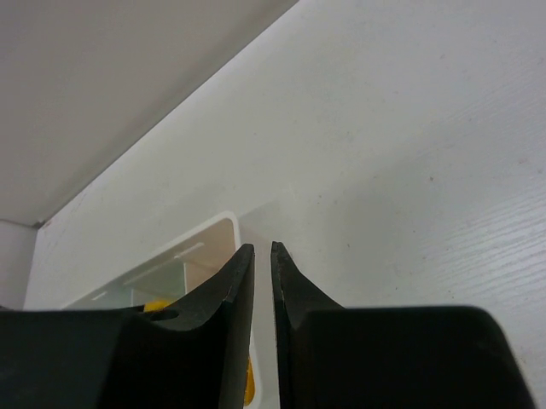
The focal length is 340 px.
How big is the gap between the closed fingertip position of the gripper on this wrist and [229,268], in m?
0.039

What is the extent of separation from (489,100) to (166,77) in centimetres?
45.6

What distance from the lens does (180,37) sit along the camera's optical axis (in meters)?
0.484

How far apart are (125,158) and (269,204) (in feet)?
1.248

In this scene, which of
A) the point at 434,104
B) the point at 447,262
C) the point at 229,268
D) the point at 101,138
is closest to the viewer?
the point at 229,268

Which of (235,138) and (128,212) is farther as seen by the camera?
(128,212)

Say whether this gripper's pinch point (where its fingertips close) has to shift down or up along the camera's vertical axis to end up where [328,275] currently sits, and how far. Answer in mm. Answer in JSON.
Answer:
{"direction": "down", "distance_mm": 42}

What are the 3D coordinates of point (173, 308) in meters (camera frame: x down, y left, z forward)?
(0.024, 0.024, 0.080)

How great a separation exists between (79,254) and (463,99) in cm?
64.3

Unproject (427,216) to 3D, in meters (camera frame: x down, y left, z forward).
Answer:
(0.008, -0.120, 0.263)

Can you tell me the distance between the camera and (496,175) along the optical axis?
24.4 centimetres

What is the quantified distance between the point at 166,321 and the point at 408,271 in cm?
23.0

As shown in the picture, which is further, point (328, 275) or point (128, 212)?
point (128, 212)

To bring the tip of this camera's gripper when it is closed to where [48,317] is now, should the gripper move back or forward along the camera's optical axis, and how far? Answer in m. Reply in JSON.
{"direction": "back", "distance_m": 0.115}

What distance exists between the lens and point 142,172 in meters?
0.568

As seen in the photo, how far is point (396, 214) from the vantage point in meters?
0.280

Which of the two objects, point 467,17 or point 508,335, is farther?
point 467,17

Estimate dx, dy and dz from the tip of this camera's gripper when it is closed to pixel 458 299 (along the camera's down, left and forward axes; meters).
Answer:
(0.046, -0.134, 0.084)

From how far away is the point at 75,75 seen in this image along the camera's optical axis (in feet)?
1.649

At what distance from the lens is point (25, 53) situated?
461 mm

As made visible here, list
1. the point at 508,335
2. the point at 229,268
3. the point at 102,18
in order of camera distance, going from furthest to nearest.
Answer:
the point at 102,18, the point at 508,335, the point at 229,268

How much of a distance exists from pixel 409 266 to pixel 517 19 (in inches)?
8.61

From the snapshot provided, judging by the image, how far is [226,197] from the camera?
41.5 cm

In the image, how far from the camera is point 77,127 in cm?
58.7

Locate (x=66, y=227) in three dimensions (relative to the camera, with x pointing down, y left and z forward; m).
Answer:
(0.044, 0.435, 0.696)

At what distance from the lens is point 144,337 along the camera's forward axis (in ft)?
0.128

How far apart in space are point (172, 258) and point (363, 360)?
0.990 feet
